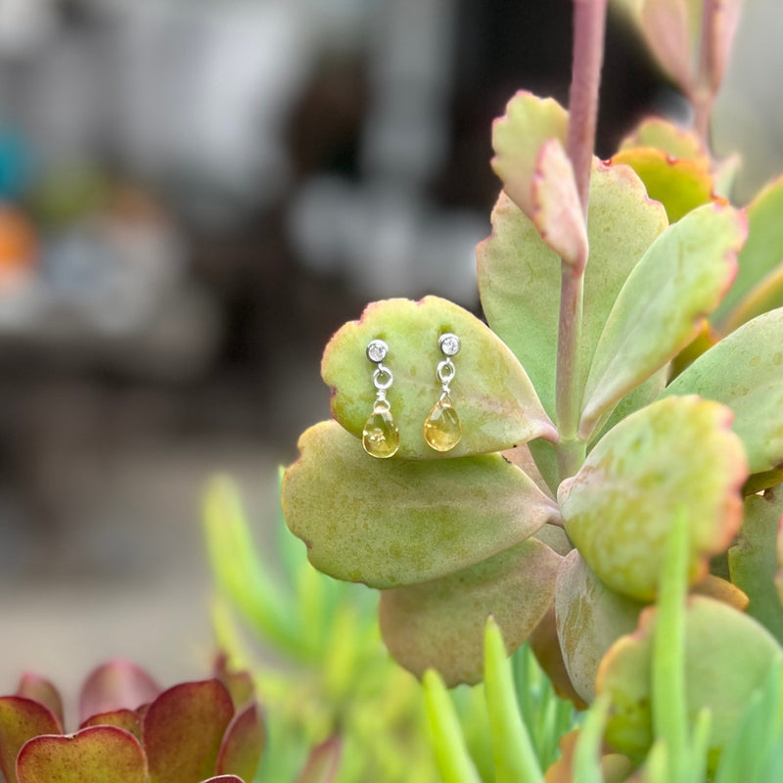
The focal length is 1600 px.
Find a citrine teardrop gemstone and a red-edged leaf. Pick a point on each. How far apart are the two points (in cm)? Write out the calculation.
Citrine teardrop gemstone: at (442, 426), depth ≈ 29.9 cm
Red-edged leaf: at (115, 689), depth ≈ 35.7 cm
Difference in the image plane ≈ 9.3 cm
Depth difference = 35.7 − 29.9 = 5.8 cm
Straight-line distance = √(difference in the image plane² + depth difference²) = √(9.3² + 5.8²) = 11.0 cm
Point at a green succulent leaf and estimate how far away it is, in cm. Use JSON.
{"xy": [404, 510], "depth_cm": 31.6}
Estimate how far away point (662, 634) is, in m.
0.26
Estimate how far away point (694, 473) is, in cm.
27.1
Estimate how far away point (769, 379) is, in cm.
29.7
